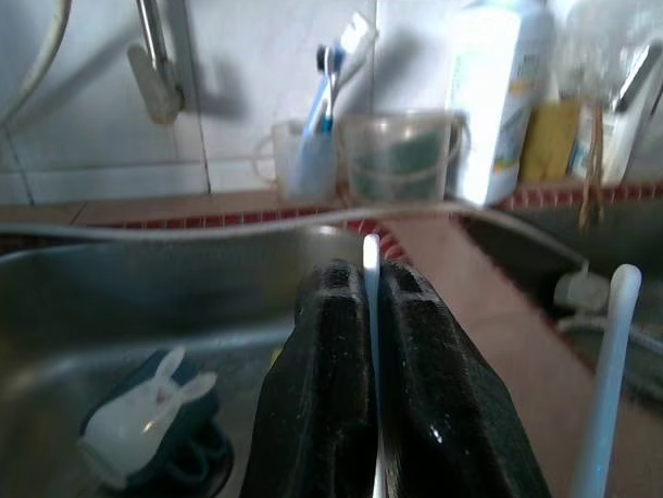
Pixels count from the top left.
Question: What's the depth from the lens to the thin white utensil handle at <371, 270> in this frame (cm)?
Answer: Approx. 8.9 cm.

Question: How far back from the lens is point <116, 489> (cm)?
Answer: Approx. 36.0 cm.

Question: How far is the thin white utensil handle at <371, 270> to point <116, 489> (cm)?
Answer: Approx. 38.0 cm.

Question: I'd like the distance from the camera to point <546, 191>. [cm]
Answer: Approx. 52.3 cm.

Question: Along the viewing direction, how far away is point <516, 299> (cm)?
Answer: Approx. 33.8 cm.

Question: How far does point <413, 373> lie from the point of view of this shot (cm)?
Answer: Approx. 6.2 cm.

